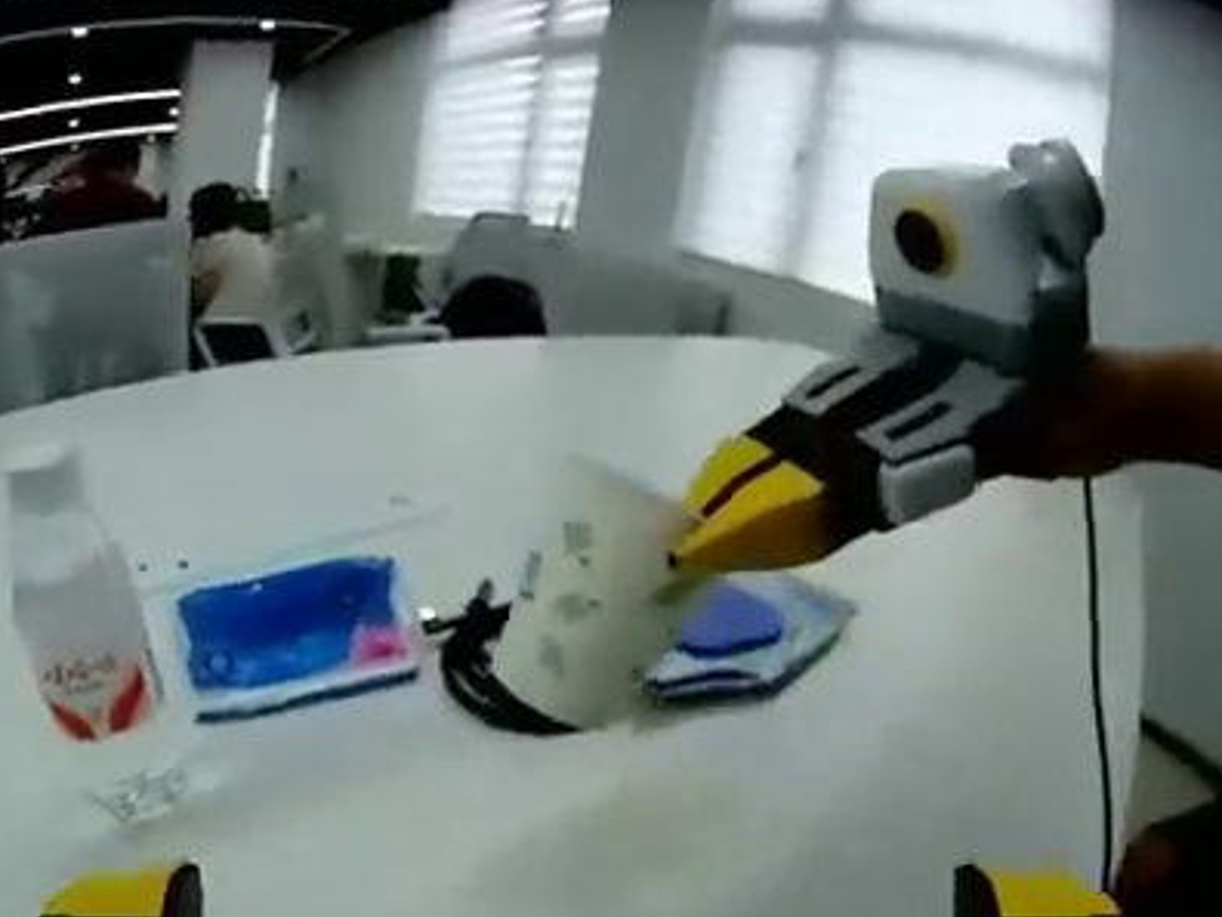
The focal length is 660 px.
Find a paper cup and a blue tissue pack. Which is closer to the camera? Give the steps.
Paper cup: at (603, 606), depth ≈ 20.4 cm
Blue tissue pack: at (313, 631), depth ≈ 36.3 cm
Compare the depths: 20.4 < 36.3
Answer: paper cup
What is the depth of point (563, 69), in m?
2.922
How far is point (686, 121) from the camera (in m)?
2.526
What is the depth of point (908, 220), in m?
0.183
